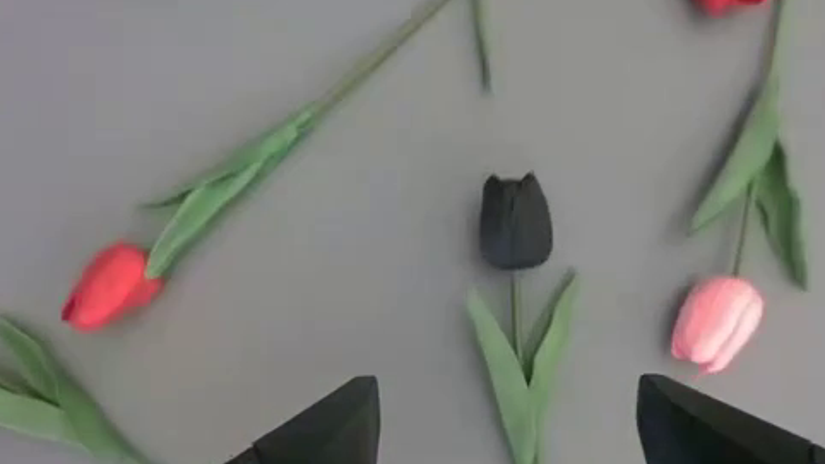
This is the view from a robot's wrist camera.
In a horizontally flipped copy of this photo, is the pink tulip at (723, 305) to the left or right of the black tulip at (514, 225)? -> left
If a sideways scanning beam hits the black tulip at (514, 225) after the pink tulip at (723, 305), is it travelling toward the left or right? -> left
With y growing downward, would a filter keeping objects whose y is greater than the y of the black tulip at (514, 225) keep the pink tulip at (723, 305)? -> yes
